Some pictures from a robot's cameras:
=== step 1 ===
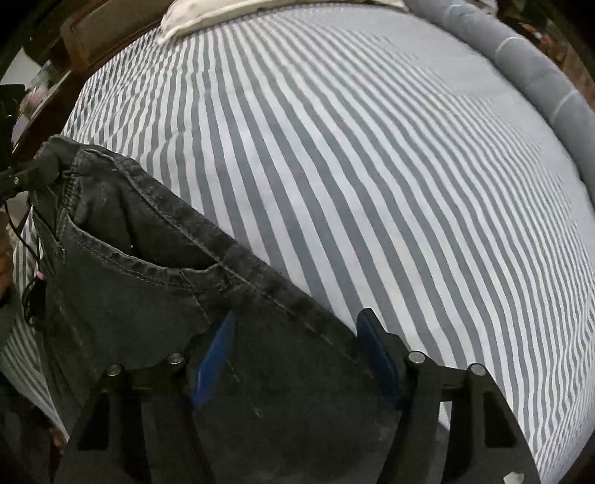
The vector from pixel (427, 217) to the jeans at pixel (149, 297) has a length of 212 mm.
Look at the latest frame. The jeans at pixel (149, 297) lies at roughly 142 mm from the camera.
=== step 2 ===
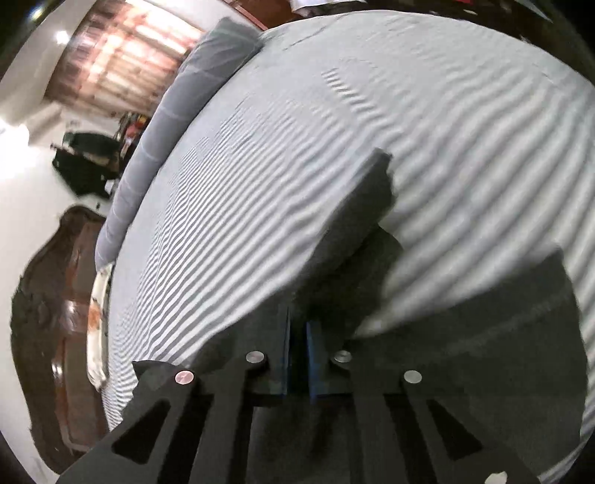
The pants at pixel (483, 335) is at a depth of 89 mm.
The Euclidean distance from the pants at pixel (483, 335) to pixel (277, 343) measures 112 mm.
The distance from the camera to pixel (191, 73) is 586 mm.
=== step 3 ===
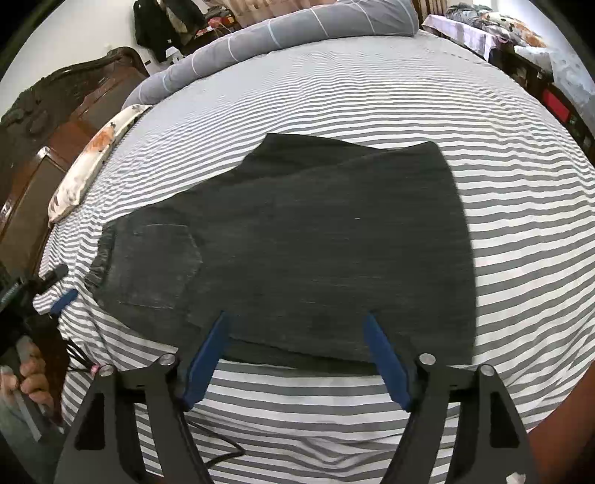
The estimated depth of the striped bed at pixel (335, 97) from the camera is 358 mm.
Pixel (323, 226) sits 245 mm from the camera.
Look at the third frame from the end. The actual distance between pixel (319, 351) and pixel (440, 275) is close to 95 mm.
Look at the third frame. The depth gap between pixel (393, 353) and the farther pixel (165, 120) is 501 mm.
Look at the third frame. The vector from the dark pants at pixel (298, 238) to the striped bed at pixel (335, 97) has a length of 307 mm.
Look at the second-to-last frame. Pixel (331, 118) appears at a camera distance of 222 mm.
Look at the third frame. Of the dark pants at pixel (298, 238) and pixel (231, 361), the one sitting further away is the dark pants at pixel (298, 238).
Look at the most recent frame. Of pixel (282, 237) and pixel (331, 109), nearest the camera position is pixel (282, 237).
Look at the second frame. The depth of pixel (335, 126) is 214 mm.
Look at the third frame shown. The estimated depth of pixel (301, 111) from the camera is 357 mm.
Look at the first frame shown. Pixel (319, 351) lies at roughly 128 mm from the camera.
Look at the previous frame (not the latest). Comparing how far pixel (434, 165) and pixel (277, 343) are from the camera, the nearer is pixel (277, 343).
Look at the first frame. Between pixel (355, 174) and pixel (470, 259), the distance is 110 mm.
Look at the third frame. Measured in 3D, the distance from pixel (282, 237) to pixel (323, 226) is 47 mm.
